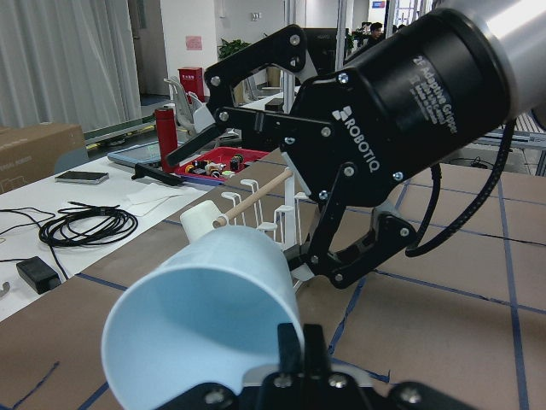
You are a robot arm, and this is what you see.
Operator: Work out how far the point at (75, 102) is from the camera's viewpoint.
Robot: approximately 383.5 centimetres
Operator: Which is closer to the camera if you compare the point at (293, 338) and the point at (525, 58)?
Robot: the point at (293, 338)
Operator: Which one is more distant from the lens: the point at (388, 97) or the point at (66, 304)?
Robot: the point at (66, 304)
